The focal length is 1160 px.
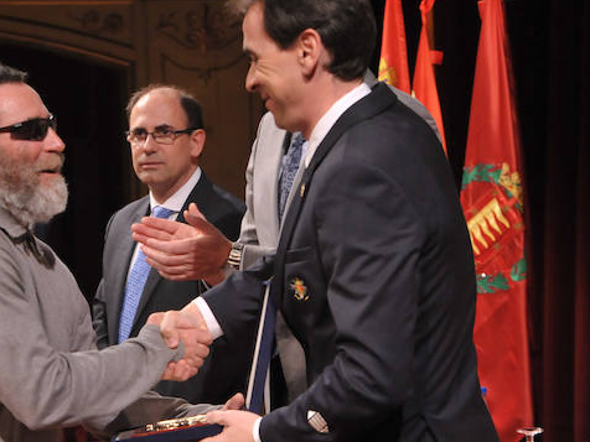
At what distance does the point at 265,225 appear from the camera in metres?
2.57

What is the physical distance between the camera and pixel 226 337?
2.28 m

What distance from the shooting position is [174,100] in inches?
127

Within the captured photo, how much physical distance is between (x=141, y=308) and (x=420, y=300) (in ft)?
4.73

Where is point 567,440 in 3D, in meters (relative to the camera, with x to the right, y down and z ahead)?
(1.16, 0.93, 4.95)

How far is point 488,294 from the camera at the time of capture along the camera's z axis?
174 inches

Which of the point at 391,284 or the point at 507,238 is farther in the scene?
the point at 507,238

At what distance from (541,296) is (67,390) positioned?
3513mm

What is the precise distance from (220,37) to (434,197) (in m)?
5.01

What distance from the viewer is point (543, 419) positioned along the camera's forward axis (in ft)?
16.4

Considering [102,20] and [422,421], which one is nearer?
[422,421]

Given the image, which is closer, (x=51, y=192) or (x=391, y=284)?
(x=391, y=284)

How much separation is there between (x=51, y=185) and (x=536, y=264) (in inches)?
134

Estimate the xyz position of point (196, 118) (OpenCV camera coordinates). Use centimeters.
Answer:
(-28, -29, 323)

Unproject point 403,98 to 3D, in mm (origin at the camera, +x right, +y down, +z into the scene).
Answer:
(219, -248, 2353)

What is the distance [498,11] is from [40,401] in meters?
3.03

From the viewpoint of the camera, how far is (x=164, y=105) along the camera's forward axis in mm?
3215

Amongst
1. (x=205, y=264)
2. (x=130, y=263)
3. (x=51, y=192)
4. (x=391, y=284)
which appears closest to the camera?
(x=391, y=284)

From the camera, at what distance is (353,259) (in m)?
1.61

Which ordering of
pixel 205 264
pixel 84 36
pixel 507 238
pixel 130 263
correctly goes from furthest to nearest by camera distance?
pixel 84 36
pixel 507 238
pixel 130 263
pixel 205 264

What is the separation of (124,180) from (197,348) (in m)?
4.53

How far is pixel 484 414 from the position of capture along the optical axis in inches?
67.7

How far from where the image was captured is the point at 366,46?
1.80 m
